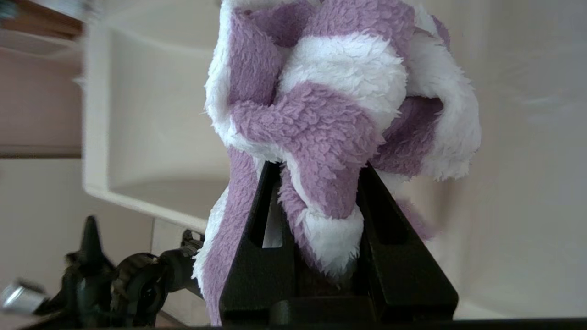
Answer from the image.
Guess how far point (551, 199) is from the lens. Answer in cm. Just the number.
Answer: 24
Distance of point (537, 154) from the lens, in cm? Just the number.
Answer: 25
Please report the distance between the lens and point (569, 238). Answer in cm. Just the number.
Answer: 23
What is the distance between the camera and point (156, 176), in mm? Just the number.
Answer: 591
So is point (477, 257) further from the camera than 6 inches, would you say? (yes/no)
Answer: Yes
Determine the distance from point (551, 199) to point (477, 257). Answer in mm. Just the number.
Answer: 79
